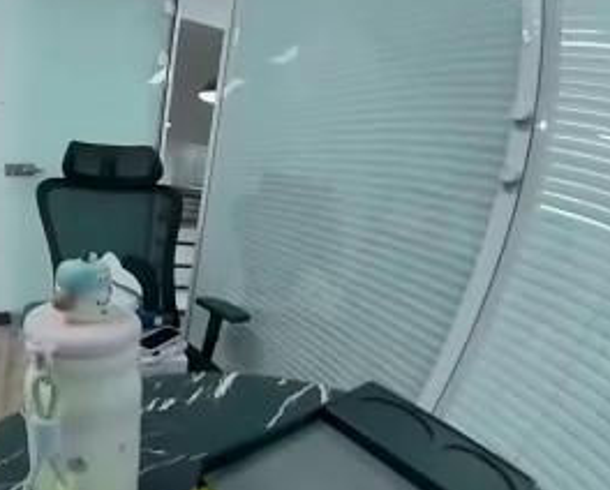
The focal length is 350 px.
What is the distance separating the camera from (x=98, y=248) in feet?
3.492

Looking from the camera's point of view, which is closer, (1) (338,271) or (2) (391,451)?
(2) (391,451)

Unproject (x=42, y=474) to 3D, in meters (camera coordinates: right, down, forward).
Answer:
(-0.147, 0.129, 0.131)

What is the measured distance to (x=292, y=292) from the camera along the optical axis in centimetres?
94.9

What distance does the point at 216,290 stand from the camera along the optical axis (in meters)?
1.268

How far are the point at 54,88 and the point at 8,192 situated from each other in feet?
2.195

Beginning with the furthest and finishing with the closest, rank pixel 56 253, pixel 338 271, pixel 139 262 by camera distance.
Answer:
pixel 139 262
pixel 56 253
pixel 338 271

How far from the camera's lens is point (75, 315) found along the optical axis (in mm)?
145

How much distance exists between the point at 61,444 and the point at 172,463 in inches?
6.40

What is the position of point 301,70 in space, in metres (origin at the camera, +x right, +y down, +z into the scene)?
(0.013, -0.476, 1.013)

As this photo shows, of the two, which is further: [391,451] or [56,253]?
[56,253]

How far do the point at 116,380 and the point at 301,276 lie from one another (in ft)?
2.567

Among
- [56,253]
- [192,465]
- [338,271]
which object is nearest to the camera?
[192,465]

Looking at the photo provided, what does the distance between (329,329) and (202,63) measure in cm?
204.0

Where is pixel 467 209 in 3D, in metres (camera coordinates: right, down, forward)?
(0.271, -0.068, 0.632)

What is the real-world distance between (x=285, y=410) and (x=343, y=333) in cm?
38.8

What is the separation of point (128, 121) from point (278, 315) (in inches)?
66.46

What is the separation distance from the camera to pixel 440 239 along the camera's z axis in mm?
664

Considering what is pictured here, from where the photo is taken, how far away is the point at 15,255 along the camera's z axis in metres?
1.645

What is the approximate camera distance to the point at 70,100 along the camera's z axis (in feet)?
5.828

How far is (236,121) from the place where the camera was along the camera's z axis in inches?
49.79

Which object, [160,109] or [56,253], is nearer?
[56,253]

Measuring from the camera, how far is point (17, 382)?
3.856 ft
